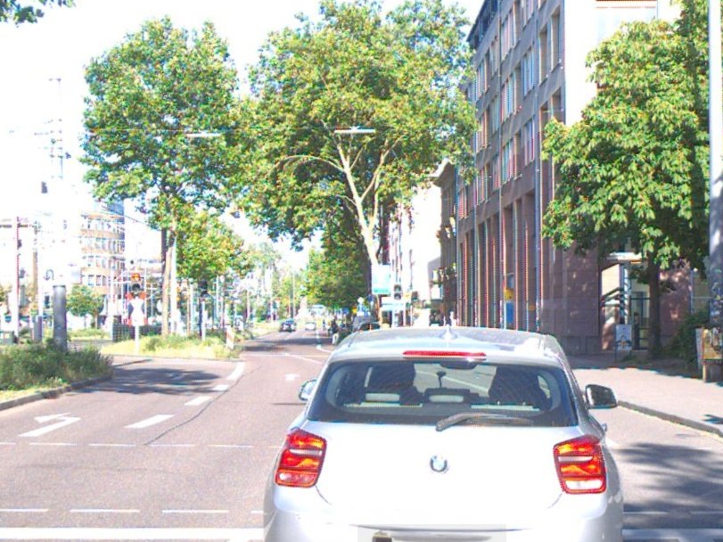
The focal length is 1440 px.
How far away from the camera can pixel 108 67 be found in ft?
198

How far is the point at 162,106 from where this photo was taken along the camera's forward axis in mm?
58561

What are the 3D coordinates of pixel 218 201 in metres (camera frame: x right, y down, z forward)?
(-6.07, -2.85, 62.25)

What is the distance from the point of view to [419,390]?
881cm

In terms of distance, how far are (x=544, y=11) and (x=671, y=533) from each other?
5580 centimetres

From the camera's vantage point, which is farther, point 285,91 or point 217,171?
point 285,91

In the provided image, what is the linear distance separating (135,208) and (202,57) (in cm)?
767

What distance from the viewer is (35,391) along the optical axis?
2656 centimetres

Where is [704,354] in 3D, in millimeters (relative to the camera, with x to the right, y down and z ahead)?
(8021, 1858, 33168)

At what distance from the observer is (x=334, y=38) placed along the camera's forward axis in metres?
78.9

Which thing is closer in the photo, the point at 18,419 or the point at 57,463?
the point at 57,463

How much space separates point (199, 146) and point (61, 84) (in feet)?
74.2

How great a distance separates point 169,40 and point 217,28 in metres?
2.10

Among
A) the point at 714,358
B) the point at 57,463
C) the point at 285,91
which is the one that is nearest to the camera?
the point at 57,463

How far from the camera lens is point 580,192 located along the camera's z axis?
37284 millimetres

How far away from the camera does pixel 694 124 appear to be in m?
34.3

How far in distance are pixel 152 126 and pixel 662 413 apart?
125 feet

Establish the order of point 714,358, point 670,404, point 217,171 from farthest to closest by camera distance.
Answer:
point 217,171 > point 714,358 > point 670,404

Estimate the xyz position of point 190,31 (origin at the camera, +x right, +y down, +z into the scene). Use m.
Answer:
(-7.28, -9.73, 62.55)

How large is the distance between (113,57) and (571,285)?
20.8 m

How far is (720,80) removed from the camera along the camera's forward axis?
109 ft

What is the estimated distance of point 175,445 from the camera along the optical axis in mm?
17080

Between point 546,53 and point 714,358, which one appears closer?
point 714,358
